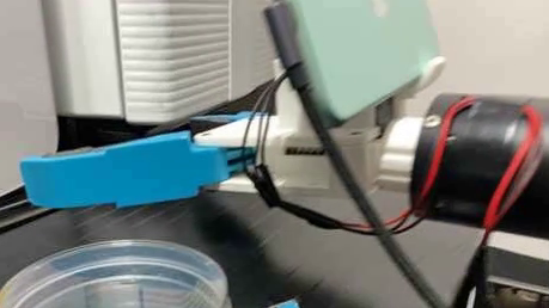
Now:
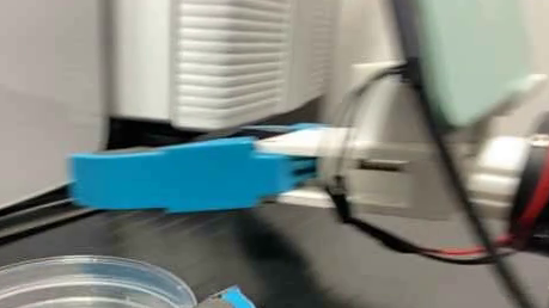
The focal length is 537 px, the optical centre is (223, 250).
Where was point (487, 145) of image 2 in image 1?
[392, 126]
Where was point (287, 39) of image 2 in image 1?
[229, 29]
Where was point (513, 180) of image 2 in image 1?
[411, 158]
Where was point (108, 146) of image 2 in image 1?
[59, 146]
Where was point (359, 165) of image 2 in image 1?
[285, 151]
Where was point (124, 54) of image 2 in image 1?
[71, 55]
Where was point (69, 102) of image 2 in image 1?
[21, 105]
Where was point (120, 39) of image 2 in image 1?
[65, 41]
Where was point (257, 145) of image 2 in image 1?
[195, 138]
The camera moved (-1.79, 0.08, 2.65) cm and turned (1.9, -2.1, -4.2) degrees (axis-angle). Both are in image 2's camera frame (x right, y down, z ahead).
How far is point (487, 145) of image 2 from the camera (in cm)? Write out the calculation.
Same point in image 1: (392, 126)
Lens distortion: small
Corrected for the turn = (392, 126) rotated by (-1.9, 2.1, 4.2) degrees = (421, 157)
Disparity in x = 421 - 487 = -66 px
Pixels from centre = 421 - 223 = 198 px
Depth = (focal length · move right - pixels from centre · move ahead) / disparity = (537 · (-1.79) - 198 · 2.65) / (-66) = (-961.23 - 524.7) / (-66) = -1485.93 / (-66) = 22.5 cm
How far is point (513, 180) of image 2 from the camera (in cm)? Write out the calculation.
Same point in image 1: (411, 158)
Lens distortion: small
Corrected for the turn = (411, 158) rotated by (-1.9, 2.1, 4.2) degrees = (438, 190)
Disparity in x = 438 - 513 = -75 px
Pixels from centre = 438 - 223 = 215 px
Depth = (focal length · move right - pixels from centre · move ahead) / disparity = (537 · (-1.79) - 215 · 2.65) / (-75) = (-961.23 - 569.75) / (-75) = -1530.98 / (-75) = 20.4 cm
